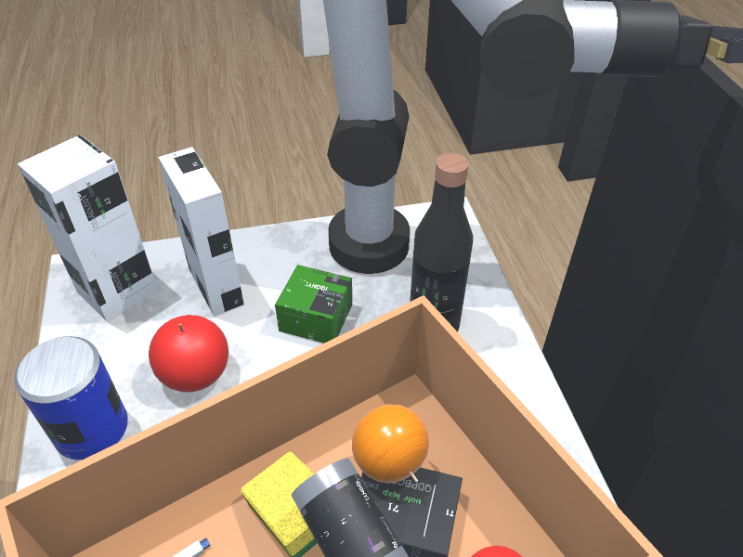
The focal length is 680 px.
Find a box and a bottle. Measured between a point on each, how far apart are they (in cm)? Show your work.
Box: at (91, 224), depth ~ 70.2 cm
Bottle: at (444, 242), depth ~ 66.4 cm
Gap across the image ~ 36.3 cm
Depth gap = 70.2 - 66.4 = 3.8 cm
Straight-line distance = sqrt(gap across the image**2 + depth gap**2) = sqrt(36.3**2 + 3.8**2) = 36.5 cm
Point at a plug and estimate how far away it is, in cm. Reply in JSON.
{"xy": [194, 549], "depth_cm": 59.8}
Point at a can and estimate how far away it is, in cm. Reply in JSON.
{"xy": [71, 396], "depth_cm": 59.6}
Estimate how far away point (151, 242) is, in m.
0.882
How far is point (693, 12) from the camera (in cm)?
329.1
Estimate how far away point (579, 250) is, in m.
1.083
